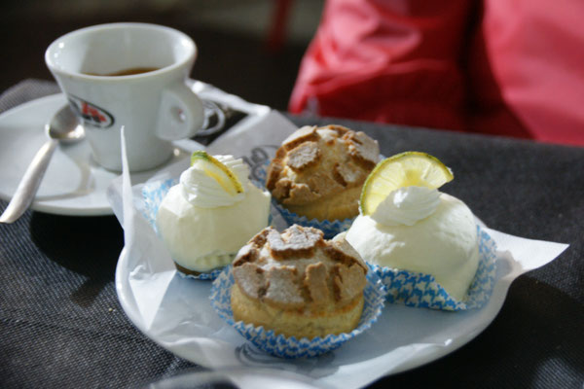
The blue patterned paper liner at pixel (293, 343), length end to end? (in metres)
Around 0.052 m.
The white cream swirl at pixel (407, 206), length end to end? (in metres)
Around 0.026 m.
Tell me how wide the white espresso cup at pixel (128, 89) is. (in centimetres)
Around 6.7 cm.
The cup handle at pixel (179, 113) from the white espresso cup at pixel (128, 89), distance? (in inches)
Around 1.1 in.
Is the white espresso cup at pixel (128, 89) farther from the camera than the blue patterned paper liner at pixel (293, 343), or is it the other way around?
The white espresso cup.
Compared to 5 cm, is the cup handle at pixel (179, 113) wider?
Nope.
